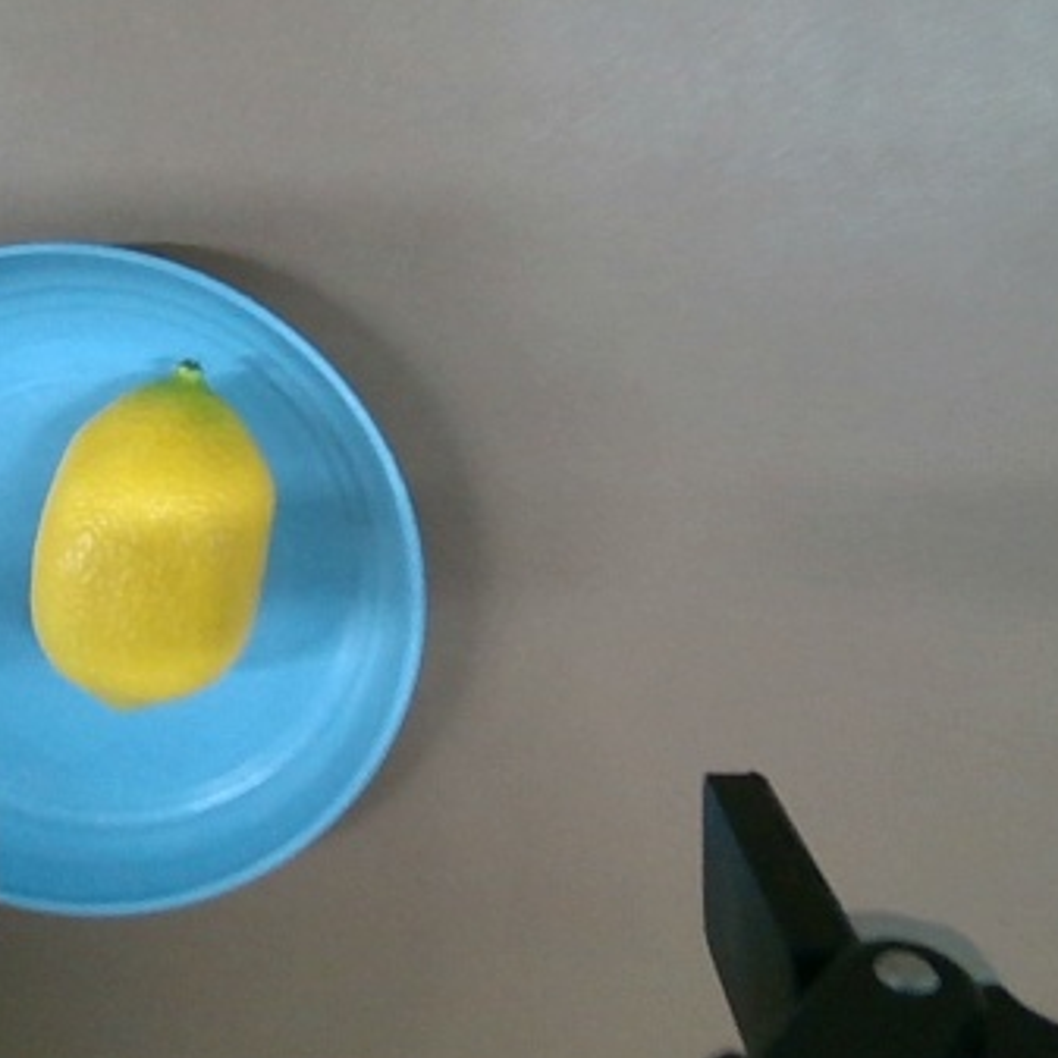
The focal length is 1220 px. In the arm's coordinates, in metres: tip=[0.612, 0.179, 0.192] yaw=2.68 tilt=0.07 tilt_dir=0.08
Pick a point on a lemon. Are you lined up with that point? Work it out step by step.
Lemon: at (155, 541)
Going straight down, the gripper lands at: (422, 453)
Error right in the picture: about -0.062 m
Error up in the picture: about -0.007 m
Picture right, in the arm's axes = (cos(yaw), sin(yaw)) = (cos(2.68), sin(2.68)) = (-0.895, 0.445)
Picture up, in the arm's axes = (-sin(yaw), cos(yaw)) = (-0.445, -0.895)
Move = error right * picture right + error up * picture up = -0.062 * (-0.895, 0.445) + (-0.007) * (-0.445, -0.895) = (0.059, -0.021) m
New position = tip + move = (0.612, 0.179) + (0.059, -0.021) = (0.671, 0.158) m
Distance to move = sqrt(0.059^2 + (-0.021)^2) = 0.063 m
Lined up (within 0.02 m)? 0.063 >= 0.02, so no
